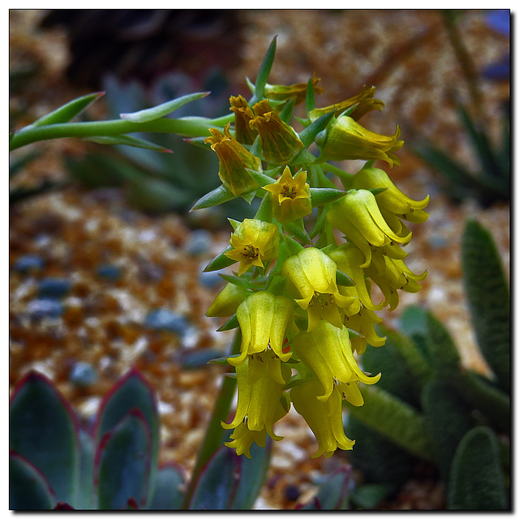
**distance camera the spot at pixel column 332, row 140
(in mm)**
141 millimetres

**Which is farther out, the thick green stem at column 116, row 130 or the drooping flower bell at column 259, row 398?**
the thick green stem

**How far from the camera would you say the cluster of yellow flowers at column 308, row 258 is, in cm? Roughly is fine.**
13 centimetres

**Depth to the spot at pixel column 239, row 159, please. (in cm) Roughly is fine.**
14 centimetres

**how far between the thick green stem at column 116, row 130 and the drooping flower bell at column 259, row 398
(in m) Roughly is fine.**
0.06 metres

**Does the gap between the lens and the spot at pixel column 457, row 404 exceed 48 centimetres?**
no

